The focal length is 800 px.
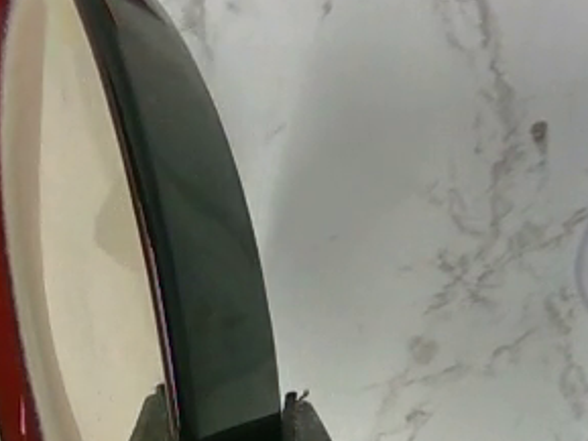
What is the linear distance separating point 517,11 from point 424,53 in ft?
0.144

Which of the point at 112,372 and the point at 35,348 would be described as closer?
the point at 112,372

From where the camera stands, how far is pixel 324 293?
0.381 meters

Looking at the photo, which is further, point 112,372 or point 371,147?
point 371,147

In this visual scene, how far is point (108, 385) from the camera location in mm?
208

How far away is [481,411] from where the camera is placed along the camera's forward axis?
0.347 m

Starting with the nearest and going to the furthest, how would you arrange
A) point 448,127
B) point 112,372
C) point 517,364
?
point 112,372, point 517,364, point 448,127

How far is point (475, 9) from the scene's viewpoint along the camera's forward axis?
375 millimetres

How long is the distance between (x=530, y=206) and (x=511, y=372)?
0.073 m

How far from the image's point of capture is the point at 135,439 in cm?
11.7

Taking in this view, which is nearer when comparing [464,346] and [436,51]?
[464,346]

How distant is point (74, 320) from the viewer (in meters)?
0.228

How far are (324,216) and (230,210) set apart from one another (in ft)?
0.861

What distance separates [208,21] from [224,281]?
32.8 cm

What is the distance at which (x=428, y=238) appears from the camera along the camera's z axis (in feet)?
1.204

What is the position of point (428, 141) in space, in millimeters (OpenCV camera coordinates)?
(61, -35, 374)

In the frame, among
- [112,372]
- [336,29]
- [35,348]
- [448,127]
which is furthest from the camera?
[336,29]

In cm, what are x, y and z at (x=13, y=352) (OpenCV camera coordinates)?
(-9.6, 4.5, 26.3)

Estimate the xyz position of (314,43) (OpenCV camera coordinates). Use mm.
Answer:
(9, -86, 402)

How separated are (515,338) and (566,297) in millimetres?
27

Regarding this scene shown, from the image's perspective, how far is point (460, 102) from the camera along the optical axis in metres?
0.371

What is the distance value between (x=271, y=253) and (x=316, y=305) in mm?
35

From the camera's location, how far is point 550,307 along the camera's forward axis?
34.4 cm
